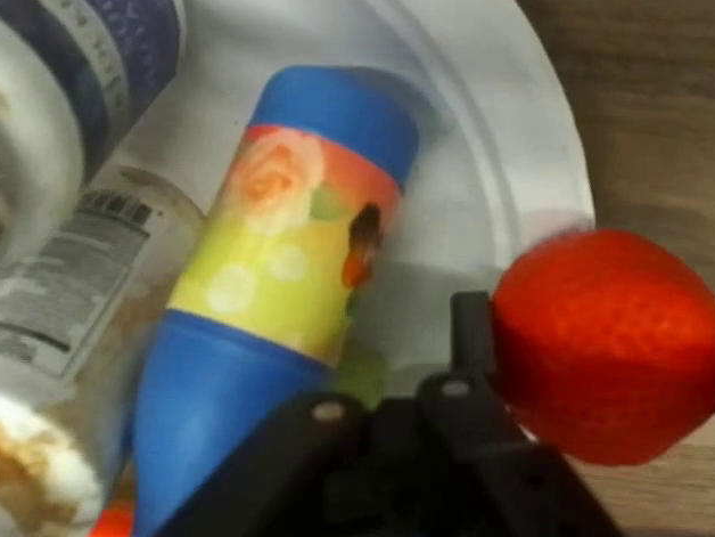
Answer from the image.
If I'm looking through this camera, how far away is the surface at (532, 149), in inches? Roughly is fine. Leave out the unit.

6

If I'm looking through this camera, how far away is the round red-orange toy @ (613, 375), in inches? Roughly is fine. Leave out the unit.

6

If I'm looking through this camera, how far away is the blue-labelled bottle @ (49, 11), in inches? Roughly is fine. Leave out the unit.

5

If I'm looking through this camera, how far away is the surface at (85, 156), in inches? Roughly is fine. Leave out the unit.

5

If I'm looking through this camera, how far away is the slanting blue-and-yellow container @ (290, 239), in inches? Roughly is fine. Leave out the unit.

6

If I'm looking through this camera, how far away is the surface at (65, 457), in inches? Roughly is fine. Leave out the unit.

5

